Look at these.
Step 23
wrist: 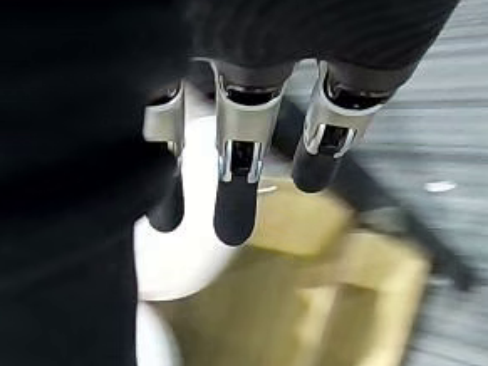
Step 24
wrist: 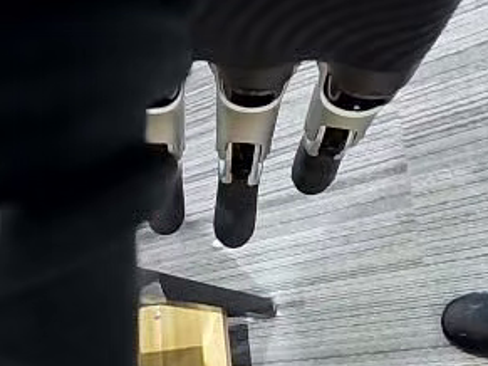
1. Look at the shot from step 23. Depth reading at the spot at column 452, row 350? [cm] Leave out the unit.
55.7
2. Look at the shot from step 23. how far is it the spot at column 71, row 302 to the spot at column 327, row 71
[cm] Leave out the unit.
9.0
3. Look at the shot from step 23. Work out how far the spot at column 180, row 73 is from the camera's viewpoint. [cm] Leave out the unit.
6.3
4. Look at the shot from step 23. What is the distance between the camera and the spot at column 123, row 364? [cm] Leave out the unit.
5.7
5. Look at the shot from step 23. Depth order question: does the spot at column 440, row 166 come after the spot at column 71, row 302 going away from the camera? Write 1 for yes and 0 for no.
1
